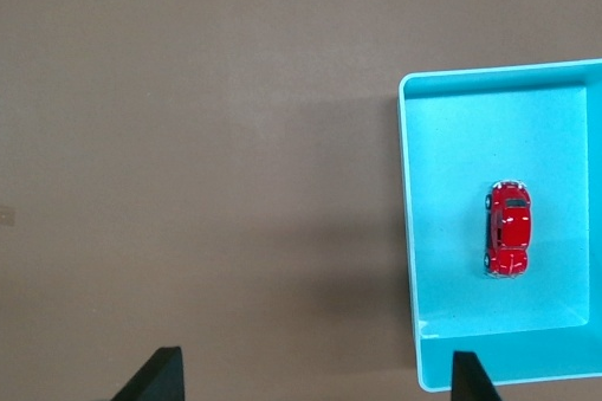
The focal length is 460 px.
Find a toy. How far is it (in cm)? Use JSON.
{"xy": [507, 202], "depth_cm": 50.7}
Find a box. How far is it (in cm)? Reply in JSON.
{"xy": [563, 128], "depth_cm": 53.4}
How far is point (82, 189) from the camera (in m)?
0.537
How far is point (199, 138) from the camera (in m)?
0.532
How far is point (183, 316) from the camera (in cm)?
55.5
